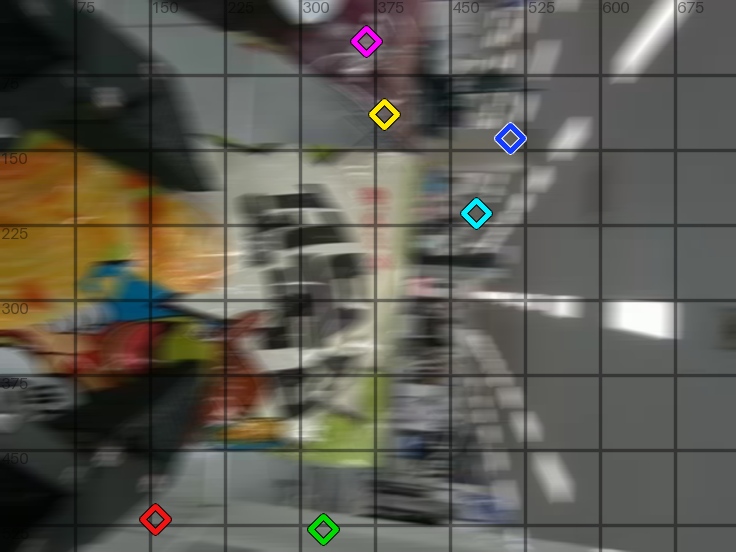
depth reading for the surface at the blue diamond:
6133 mm
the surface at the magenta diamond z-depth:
208 mm
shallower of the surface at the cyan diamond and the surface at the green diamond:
the surface at the green diamond
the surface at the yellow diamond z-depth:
224 mm
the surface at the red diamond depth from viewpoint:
220 mm
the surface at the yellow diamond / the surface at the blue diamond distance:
6435 mm
